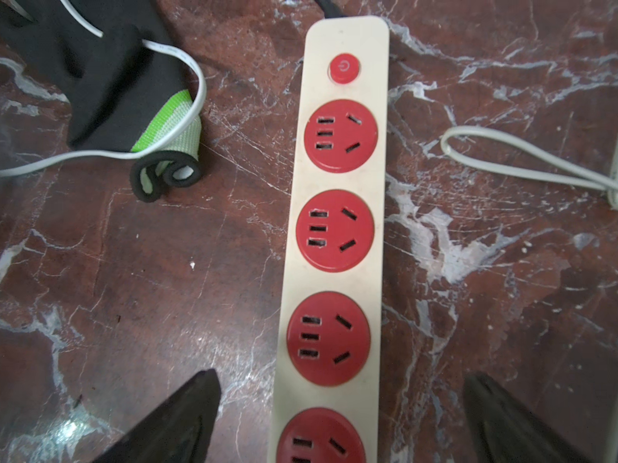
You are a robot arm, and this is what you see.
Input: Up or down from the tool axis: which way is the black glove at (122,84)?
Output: Up.
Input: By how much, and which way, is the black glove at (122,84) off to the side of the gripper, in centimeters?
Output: Left by 14.5 centimeters.
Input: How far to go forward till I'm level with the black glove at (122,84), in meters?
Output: 0.132 meters.
